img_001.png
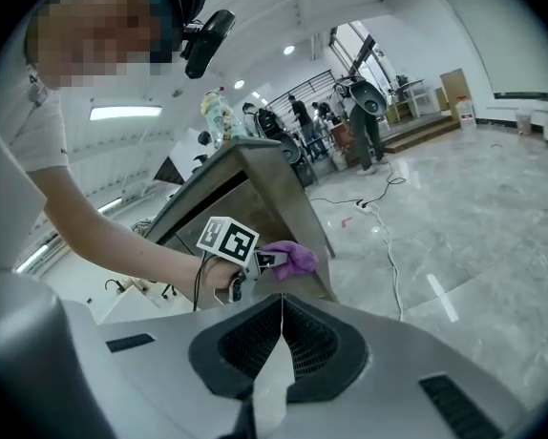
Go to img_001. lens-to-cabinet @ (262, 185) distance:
31.7 cm
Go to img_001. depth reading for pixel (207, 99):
33.1 cm
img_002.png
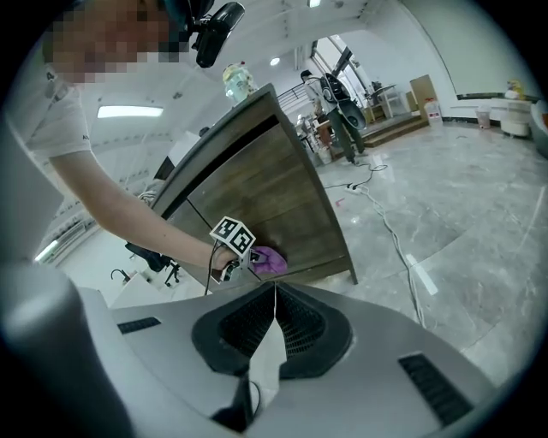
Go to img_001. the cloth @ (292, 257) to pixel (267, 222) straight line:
10.7 cm
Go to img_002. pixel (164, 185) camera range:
35.9 cm
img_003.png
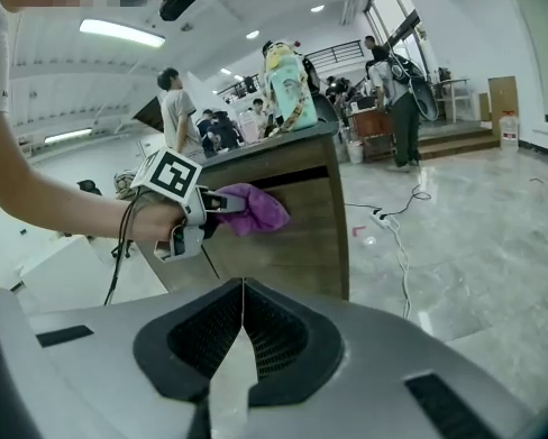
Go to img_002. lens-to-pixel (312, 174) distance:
30.0 cm
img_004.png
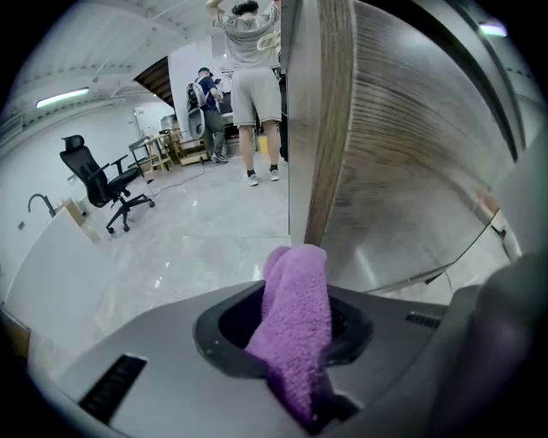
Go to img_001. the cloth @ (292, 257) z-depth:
33.8 cm
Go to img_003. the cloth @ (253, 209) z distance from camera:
32.3 cm
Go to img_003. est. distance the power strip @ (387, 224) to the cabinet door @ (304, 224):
103.0 cm
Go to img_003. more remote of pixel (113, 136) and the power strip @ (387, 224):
Pixel (113, 136)
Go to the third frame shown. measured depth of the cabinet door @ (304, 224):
35.6 cm
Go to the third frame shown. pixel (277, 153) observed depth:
29.0 cm
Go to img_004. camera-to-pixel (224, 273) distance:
59.2 cm
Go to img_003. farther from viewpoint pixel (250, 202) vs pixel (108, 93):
Pixel (108, 93)
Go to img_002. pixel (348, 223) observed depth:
81.8 cm
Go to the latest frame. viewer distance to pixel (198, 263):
63.6 cm
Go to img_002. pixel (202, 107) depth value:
235.5 cm
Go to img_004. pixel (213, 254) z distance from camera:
67.7 cm
